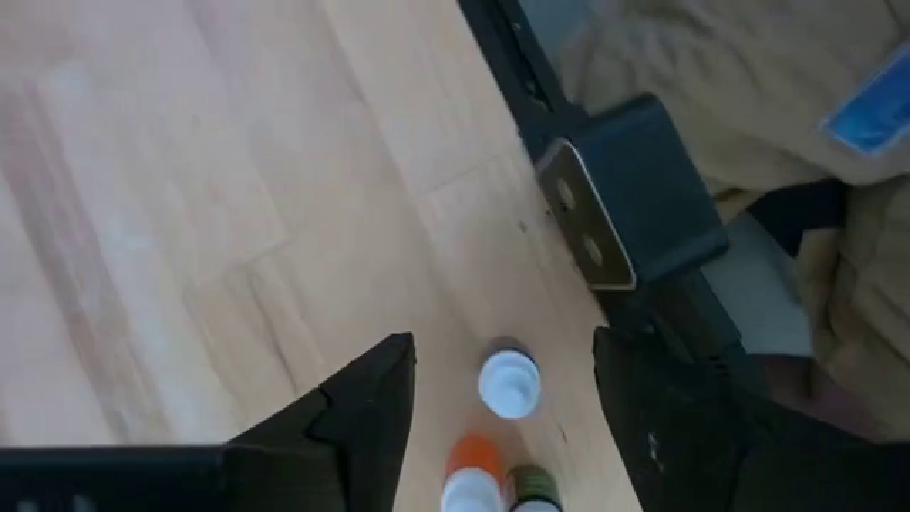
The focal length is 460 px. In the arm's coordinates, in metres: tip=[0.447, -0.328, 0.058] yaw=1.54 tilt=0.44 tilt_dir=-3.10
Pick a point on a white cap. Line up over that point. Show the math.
White cap: pixel (509, 374)
Going straight down, the gripper lands at: (493, 328)
Offset right in the image ≈ 0.003 m
Offset up in the image ≈ -0.010 m
Image right, in the arm's axes = (cos(yaw), sin(yaw)) = (cos(1.54), sin(1.54)) = (0.031, 1.000)
Image up, in the arm's axes = (-sin(yaw), cos(yaw)) = (-1.000, 0.031)
Move = offset right × image right + offset up × image up = 0.003 × (0.031, 1.000) + (-0.010) × (-1.000, 0.031) = (0.010, 0.003) m
Goal = tip + move = (0.447, -0.328) + (0.010, 0.003) = (0.457, -0.325) m
Distance to move = √(0.010² + 0.003²) = 0.010 m
Lined up before moving (within 0.02 m)? 0.010 < 0.02, so yes
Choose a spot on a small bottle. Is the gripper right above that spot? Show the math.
Small bottle: pixel (475, 474)
Going straight down, the gripper lands at: (493, 328)
Offset right in the image ≈ -0.006 m
Offset up in the image ≈ -0.040 m
Image right, in the arm's axes = (cos(yaw), sin(yaw)) = (cos(1.54), sin(1.54)) = (0.031, 1.000)
Image up, in the arm's axes = (-sin(yaw), cos(yaw)) = (-1.000, 0.031)
Move = offset right × image right + offset up × image up = -0.006 × (0.031, 1.000) + (-0.040) × (-1.000, 0.031) = (0.040, -0.007) m
Goal = tip + move = (0.447, -0.328) + (0.040, -0.007) = (0.487, -0.335) m
Distance to move = √(0.040² + (-0.007)²) = 0.041 m
Lined up (within 0.02 m)? 0.041 ≥ 0.02, so no
